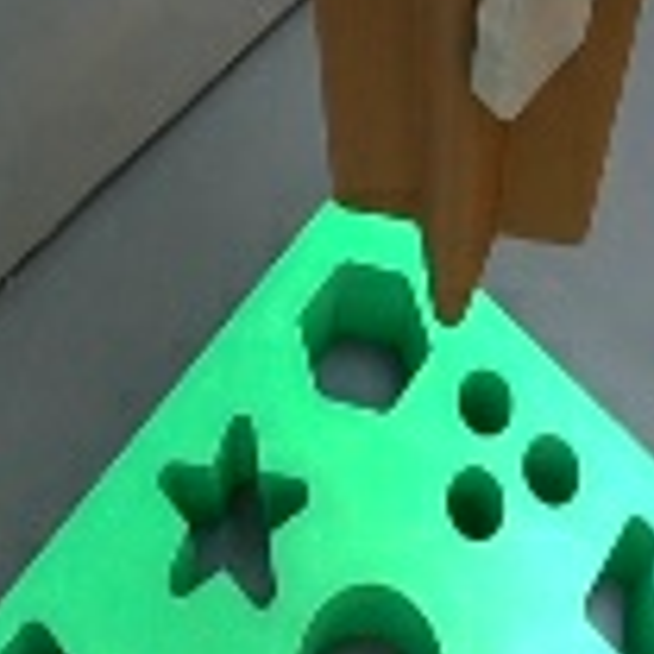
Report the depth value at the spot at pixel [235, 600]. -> 363 millimetres, roughly.
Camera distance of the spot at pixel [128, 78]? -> Close to 475 millimetres.
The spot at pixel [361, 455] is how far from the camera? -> That's 383 millimetres.
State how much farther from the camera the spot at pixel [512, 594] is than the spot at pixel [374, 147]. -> Looks like 178 millimetres.
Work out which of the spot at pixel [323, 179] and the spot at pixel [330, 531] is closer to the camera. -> I'd say the spot at pixel [330, 531].
